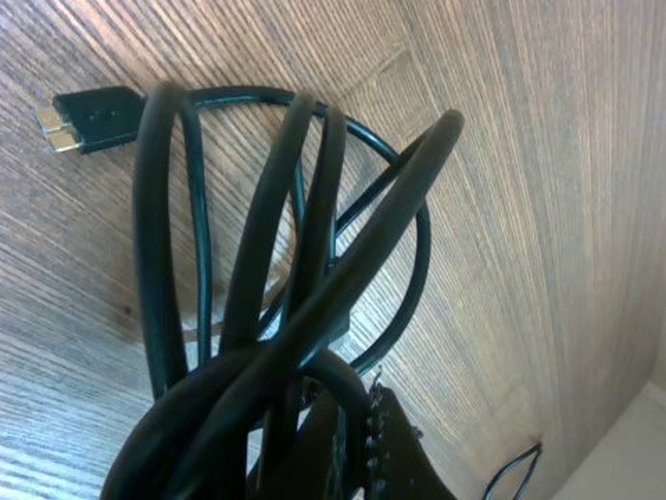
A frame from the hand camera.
Give me the range from the camera to the silver-tipped plug near (x=86, y=114).
(a) 3.8 cm
(b) 13.7 cm
(c) 7.2 cm
b
Is it the case that pixel (x=92, y=332) is closer to the camera than pixel (x=525, y=450)?
(a) No
(b) Yes
b
What's the distance to pixel (x=401, y=46) from the camera position?
(a) 32.9 cm
(b) 6.2 cm
(c) 10.8 cm
(d) 18.9 cm
d
Which has the larger distance to the camera, pixel (x=544, y=278) or pixel (x=443, y=43)?
(a) pixel (x=443, y=43)
(b) pixel (x=544, y=278)
b
Work out how far pixel (x=368, y=28) is from the camera's viewpoint.
(a) 3.8 cm
(b) 1.8 cm
(c) 8.3 cm
(d) 17.7 cm
d
I need to know if pixel (x=225, y=246) is closer than 30 cm to the camera.
(a) No
(b) Yes
b
dist pixel (x=225, y=246) to the silver-tipped plug near (x=86, y=114)?
(a) 6.9 cm
(b) 13.1 cm
a
